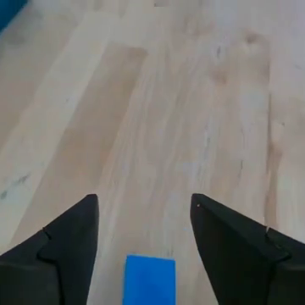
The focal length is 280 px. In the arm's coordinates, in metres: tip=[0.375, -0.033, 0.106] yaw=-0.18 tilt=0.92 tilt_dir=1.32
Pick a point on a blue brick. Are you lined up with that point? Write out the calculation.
Blue brick: pixel (149, 277)
Spot straight below the gripper: (119, 261)
Error right in the image ≈ 0.016 m
Error up in the image ≈ -0.015 m
Image right, in the arm's axes = (cos(yaw), sin(yaw)) = (cos(-0.18), sin(-0.18)) = (0.984, -0.179)
Image up, in the arm's axes = (-sin(yaw), cos(yaw)) = (0.179, 0.984)
Move = error right · image right + error up · image up = 0.016 · (0.984, -0.179) + (-0.015) · (0.179, 0.984) = (0.013, -0.018) m
New position = tip + move = (0.375, -0.033) + (0.013, -0.018) = (0.388, -0.051) m
Length of the move = √(0.013² + (-0.018)²) = 0.022 m
Lined up (within 0.02 m)? 0.022 ≥ 0.02, so no
